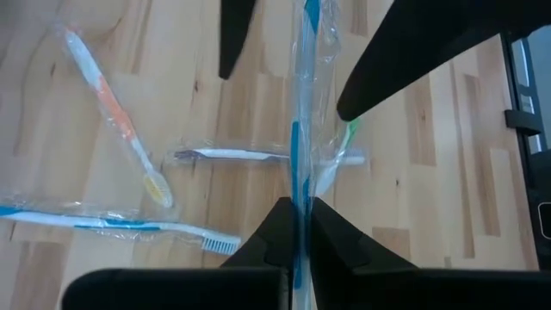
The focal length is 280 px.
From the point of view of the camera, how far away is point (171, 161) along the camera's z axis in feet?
0.801

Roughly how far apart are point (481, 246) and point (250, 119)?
0.986ft

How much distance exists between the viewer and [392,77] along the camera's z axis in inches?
3.87

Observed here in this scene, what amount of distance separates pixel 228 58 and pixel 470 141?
367 mm

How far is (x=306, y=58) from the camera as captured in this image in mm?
108

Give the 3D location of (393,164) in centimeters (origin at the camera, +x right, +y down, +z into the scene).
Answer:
(12.9, 0.8, 30.9)

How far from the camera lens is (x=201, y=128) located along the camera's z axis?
258 mm

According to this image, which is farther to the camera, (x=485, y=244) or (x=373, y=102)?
(x=485, y=244)

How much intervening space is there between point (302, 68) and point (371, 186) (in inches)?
8.53

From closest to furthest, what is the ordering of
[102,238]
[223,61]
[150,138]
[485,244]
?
[223,61]
[102,238]
[150,138]
[485,244]

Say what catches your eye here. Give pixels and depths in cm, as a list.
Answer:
- blue toothbrush (297, 146): 10.5 cm

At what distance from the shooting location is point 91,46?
0.810 feet

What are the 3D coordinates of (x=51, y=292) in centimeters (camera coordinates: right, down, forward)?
(-16.4, 9.7, 19.9)

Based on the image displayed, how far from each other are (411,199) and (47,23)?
38.9cm

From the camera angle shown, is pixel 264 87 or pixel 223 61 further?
pixel 264 87

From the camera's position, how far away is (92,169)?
22.5 centimetres

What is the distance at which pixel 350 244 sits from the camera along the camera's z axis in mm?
68

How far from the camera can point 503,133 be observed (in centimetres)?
37.1
